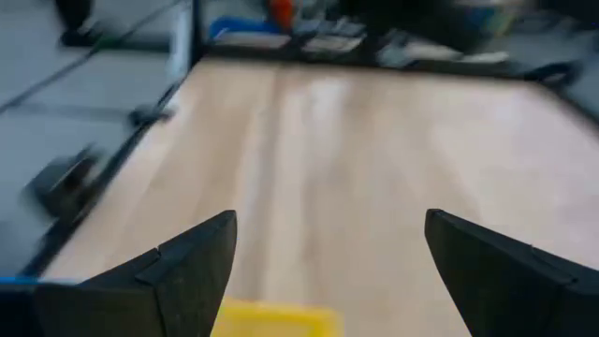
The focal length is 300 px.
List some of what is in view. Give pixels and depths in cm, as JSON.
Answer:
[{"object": "tube tray", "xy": [271, 321], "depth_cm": 19.6}]

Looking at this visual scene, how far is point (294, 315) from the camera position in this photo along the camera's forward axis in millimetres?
192

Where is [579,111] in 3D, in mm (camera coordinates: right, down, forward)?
(508, -109, 548)

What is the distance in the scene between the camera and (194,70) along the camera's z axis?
0.584m

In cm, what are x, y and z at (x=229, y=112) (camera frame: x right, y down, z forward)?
(-11.2, -9.1, 47.4)

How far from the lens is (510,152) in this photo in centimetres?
44.7

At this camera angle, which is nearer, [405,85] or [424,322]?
[424,322]

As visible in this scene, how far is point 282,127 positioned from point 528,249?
0.397m

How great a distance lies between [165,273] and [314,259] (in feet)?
0.765

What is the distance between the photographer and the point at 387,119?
495mm

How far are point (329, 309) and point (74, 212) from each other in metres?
0.250

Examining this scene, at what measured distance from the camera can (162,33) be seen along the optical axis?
660 mm

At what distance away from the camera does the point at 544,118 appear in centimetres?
53.7

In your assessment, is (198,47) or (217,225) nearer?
(217,225)

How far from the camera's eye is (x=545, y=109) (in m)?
0.564

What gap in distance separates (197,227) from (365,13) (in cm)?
18.1

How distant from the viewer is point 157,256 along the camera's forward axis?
0.070 meters
